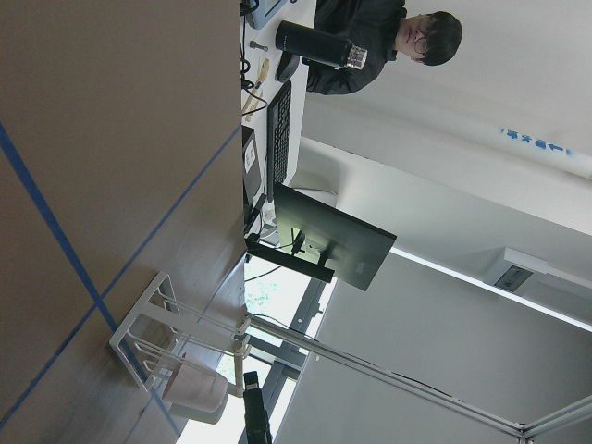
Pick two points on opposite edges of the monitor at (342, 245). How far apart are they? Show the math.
Actual span ≈ 31.3 cm
Edges: (275, 214), (381, 264)
Span in pixels = √((381 − 275)² + (264 − 214)²) = 117 px
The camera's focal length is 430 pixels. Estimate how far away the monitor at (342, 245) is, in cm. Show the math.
Depth = focal length × actual span ÷ span in pixels = 430 × 31.3 ÷ 117 = 115.0 cm
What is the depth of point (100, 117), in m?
0.428
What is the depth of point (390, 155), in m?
2.392
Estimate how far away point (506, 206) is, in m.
2.251
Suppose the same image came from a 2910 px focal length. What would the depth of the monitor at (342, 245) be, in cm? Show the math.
Depth = focal length × actual span ÷ span in pixels = 2910 × 31.3 ÷ 117 = 778.5 cm
